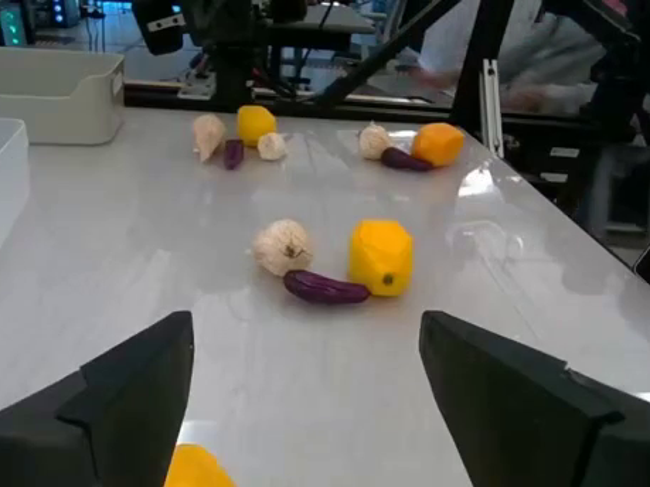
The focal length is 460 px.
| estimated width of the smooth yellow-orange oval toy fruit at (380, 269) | 1.8 inches. |
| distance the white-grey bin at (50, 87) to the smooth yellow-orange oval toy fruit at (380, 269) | 21.1 inches. |
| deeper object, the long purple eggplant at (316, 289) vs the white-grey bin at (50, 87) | The white-grey bin. |
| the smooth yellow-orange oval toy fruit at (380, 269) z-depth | 12.6 inches. |
